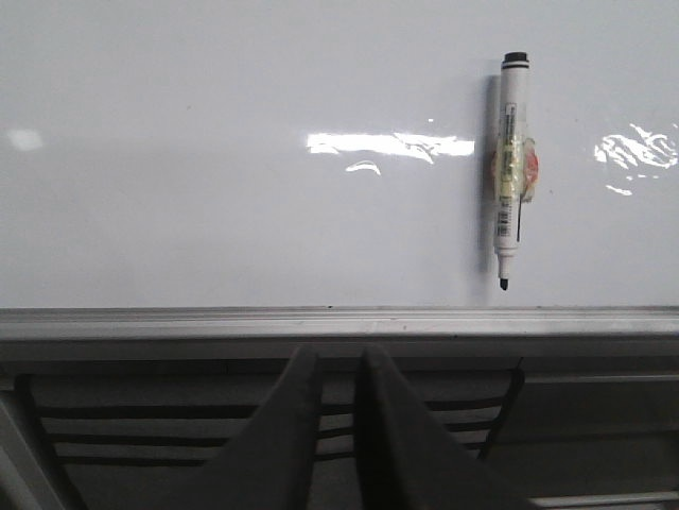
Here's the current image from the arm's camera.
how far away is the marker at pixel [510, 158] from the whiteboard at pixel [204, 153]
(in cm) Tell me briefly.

From the whiteboard at pixel [204, 153] to the marker at pixel [510, 158] it is 17.9 centimeters.

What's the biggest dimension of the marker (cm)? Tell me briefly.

Tip to tip, the marker measures about 13.9 centimeters.

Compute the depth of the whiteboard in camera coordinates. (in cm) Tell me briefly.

The depth of the whiteboard is 31.1 centimeters.

